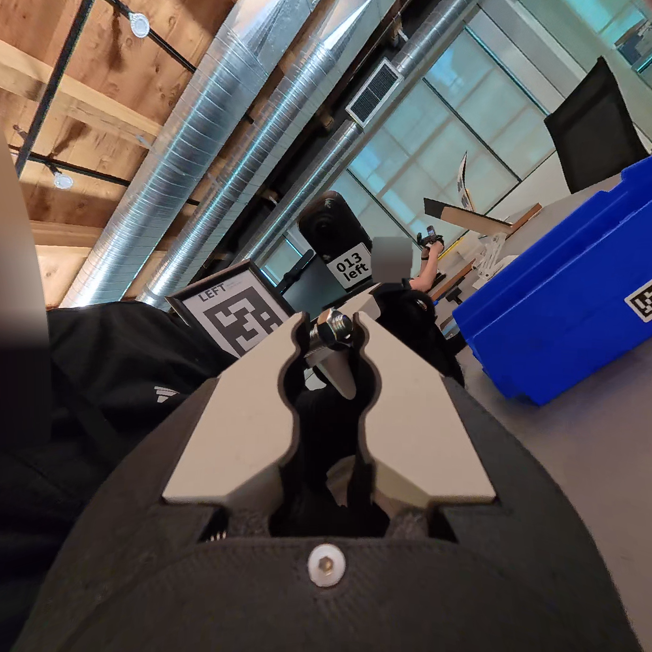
What distance separates pixel (65, 204) from the camera?
Answer:
about 2.99 meters
What distance separates pixel (627, 124) from the camera?
Answer:
about 1.14 meters
What distance separates pixel (140, 283) from the camera?
Answer:
about 4.16 meters
